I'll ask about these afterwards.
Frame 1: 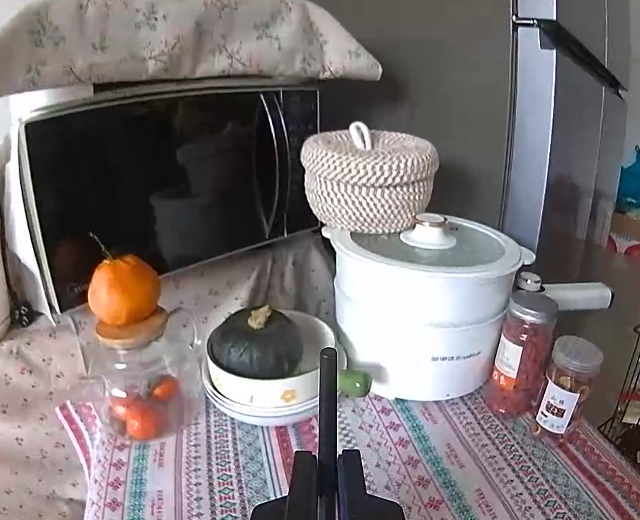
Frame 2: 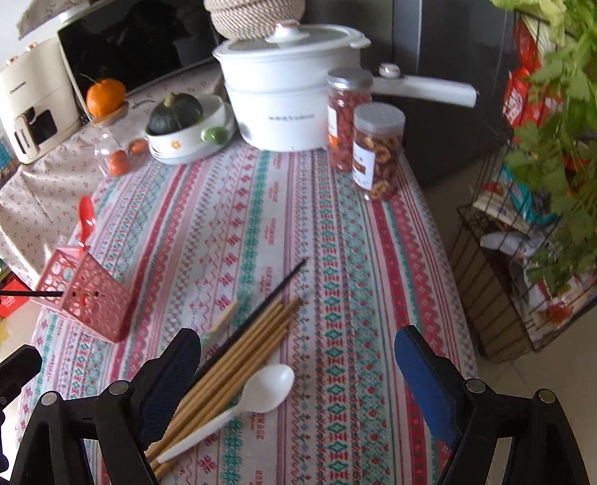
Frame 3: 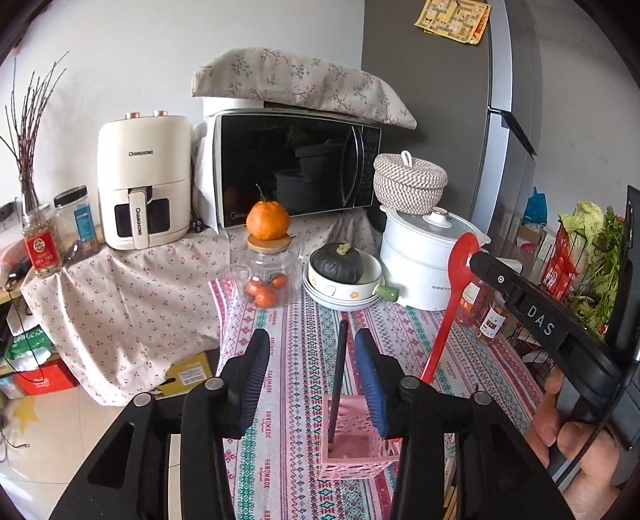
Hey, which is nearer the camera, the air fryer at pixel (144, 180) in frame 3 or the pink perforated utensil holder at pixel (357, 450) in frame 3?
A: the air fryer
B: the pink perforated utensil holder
B
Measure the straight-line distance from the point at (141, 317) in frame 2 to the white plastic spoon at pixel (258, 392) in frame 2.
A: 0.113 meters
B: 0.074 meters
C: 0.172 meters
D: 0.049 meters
C
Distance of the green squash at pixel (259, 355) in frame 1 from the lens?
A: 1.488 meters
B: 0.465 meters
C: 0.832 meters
B
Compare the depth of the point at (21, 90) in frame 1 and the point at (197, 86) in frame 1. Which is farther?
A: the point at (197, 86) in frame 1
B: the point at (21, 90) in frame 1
A
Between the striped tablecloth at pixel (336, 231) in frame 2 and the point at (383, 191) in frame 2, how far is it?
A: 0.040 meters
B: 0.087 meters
B
